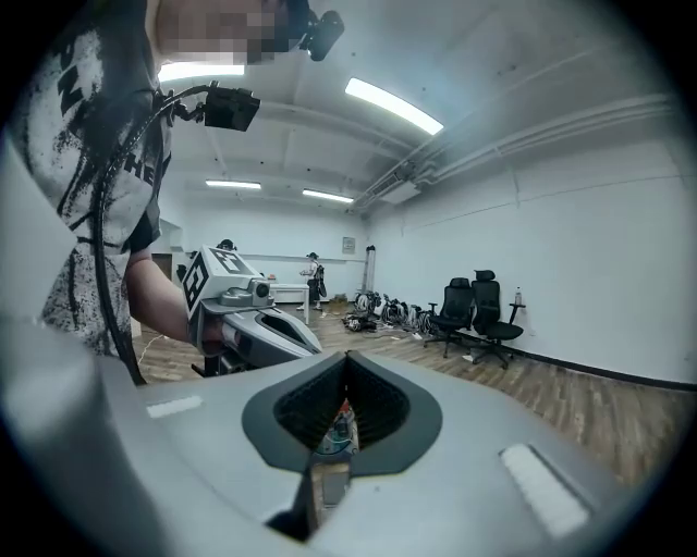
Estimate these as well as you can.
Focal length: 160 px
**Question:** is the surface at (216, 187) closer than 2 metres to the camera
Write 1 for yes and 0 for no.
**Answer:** 0

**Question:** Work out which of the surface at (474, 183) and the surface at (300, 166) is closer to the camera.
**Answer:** the surface at (474, 183)

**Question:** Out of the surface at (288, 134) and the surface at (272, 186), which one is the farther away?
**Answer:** the surface at (272, 186)

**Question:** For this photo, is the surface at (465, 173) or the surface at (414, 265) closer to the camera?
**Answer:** the surface at (465, 173)

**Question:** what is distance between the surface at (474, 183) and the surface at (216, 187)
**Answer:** 6.03 metres

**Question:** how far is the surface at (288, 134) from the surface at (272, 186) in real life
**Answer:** 1.73 metres

